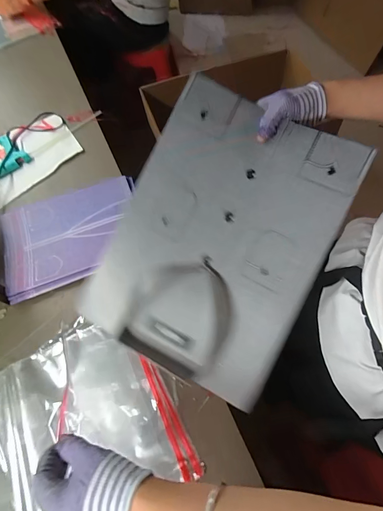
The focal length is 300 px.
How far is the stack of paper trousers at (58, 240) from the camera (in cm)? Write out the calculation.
Opposite edges: (2, 235), (131, 195)
Actual size ≈ 29.8 cm
Size in the image = √((131 − 2)² + (235 − 195)²) = 135 px
Distance = focal length × actual size ÷ size in the image = 300 × 29.8 ÷ 135 = 66.2 cm
